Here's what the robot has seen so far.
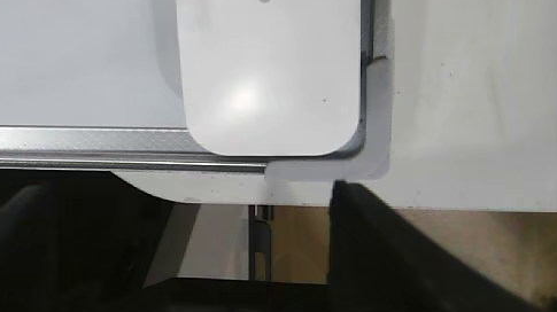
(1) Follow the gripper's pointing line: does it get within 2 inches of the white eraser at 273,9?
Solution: Yep
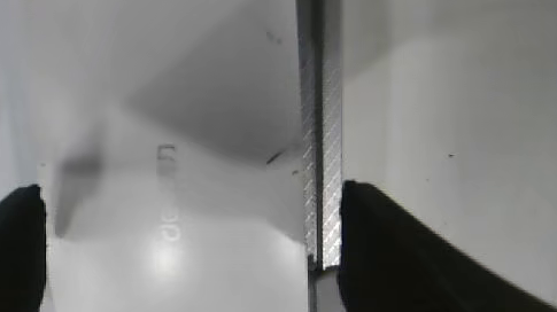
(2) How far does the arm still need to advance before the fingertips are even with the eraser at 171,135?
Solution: 0.4 inches
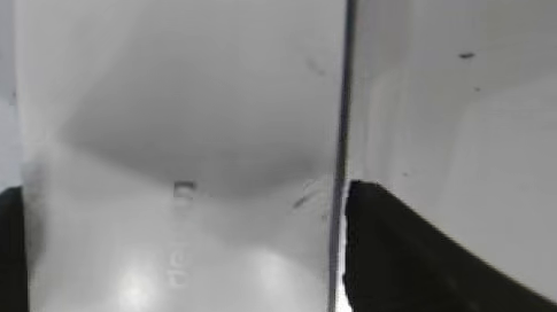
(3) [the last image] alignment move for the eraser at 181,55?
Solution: Left 0.1 inches, then up 1.5 inches
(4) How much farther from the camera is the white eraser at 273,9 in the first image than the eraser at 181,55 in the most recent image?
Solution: 3.1 inches
